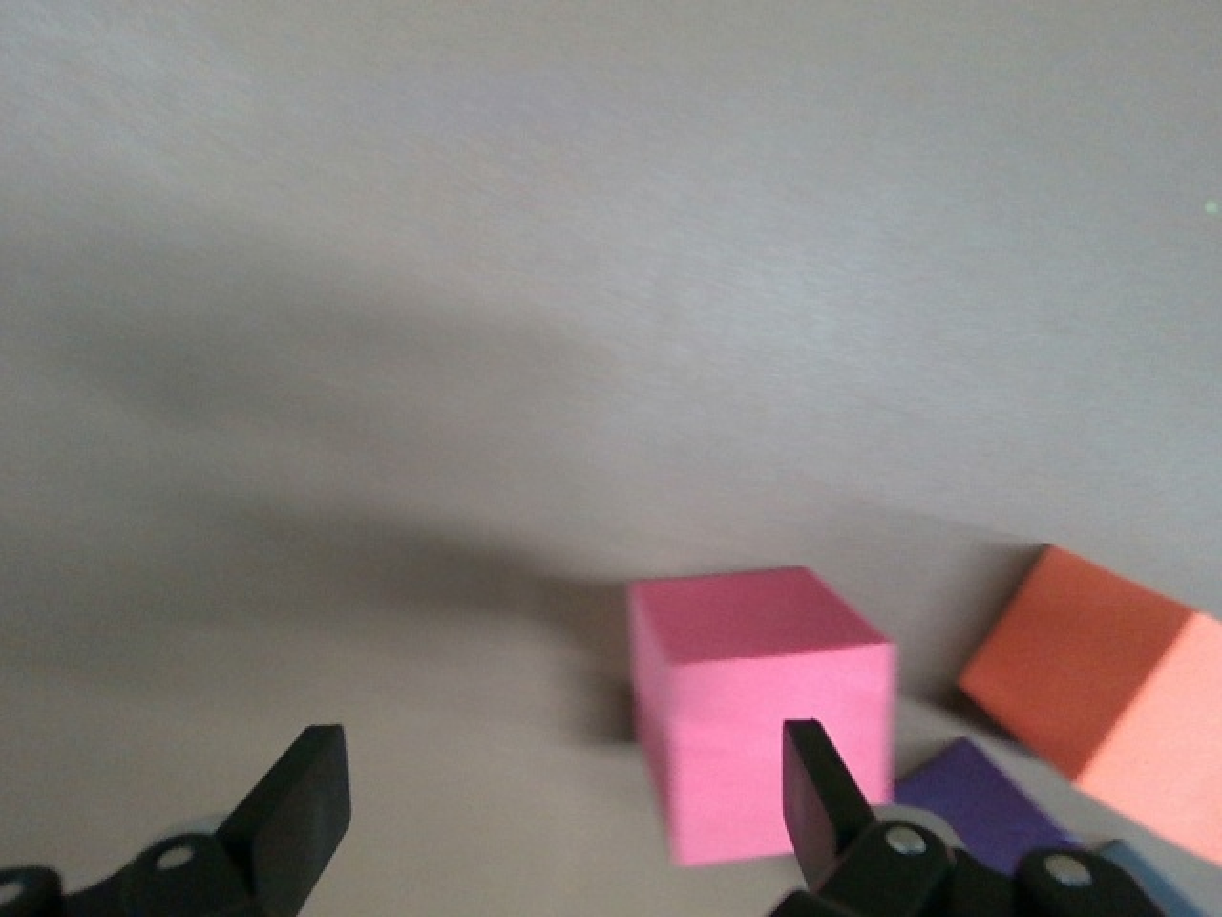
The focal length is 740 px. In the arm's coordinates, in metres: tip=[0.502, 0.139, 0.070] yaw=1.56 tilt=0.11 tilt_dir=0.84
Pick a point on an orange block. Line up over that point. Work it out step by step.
Orange block: pixel (1096, 667)
Spot straight below the gripper: (559, 604)
Gap right in the picture: about 0.158 m
Gap up in the picture: about -0.013 m
Picture right, in the arm's axes = (cos(yaw), sin(yaw)) = (cos(1.56), sin(1.56)) = (0.011, 1.000)
Picture up, in the arm's axes = (-sin(yaw), cos(yaw)) = (-1.000, 0.011)
Move = gap right * picture right + gap up * picture up = 0.158 * (0.011, 1.000) + (-0.013) * (-1.000, 0.011) = (0.015, 0.158) m
Target = tip + move = (0.502, 0.139) + (0.015, 0.158) = (0.517, 0.297) m
Length of the move = sqrt(0.015^2 + 0.158^2) = 0.159 m
Lined up already (within 0.02 m)? 0.159 >= 0.02, so no
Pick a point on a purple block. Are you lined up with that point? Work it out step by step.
Purple block: pixel (957, 784)
Spot straight below the gripper: (559, 604)
Gap right in the picture: about 0.135 m
Gap up in the picture: about -0.070 m
Picture right, in the arm's axes = (cos(yaw), sin(yaw)) = (cos(1.56), sin(1.56)) = (0.011, 1.000)
Picture up, in the arm's axes = (-sin(yaw), cos(yaw)) = (-1.000, 0.011)
Move = gap right * picture right + gap up * picture up = 0.135 * (0.011, 1.000) + (-0.070) * (-1.000, 0.011) = (0.071, 0.134) m
Target = tip + move = (0.502, 0.139) + (0.071, 0.134) = (0.573, 0.273) m
Length of the move = sqrt(0.071^2 + 0.134^2) = 0.152 m
Lined up (within 0.02 m)? 0.152 >= 0.02, so no
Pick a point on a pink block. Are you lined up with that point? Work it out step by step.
Pink block: pixel (739, 654)
Spot straight below the gripper: (559, 604)
Gap right in the picture: about 0.045 m
Gap up in the picture: about 0.004 m
Picture right, in the arm's axes = (cos(yaw), sin(yaw)) = (cos(1.56), sin(1.56)) = (0.011, 1.000)
Picture up, in the arm's axes = (-sin(yaw), cos(yaw)) = (-1.000, 0.011)
Move = gap right * picture right + gap up * picture up = 0.045 * (0.011, 1.000) + 0.004 * (-1.000, 0.011) = (-0.004, 0.045) m
Target = tip + move = (0.502, 0.139) + (-0.004, 0.045) = (0.498, 0.184) m
Length of the move = sqrt((-0.004)^2 + 0.045^2) = 0.045 m
Lined up (within 0.02 m)? 0.045 >= 0.02, so no
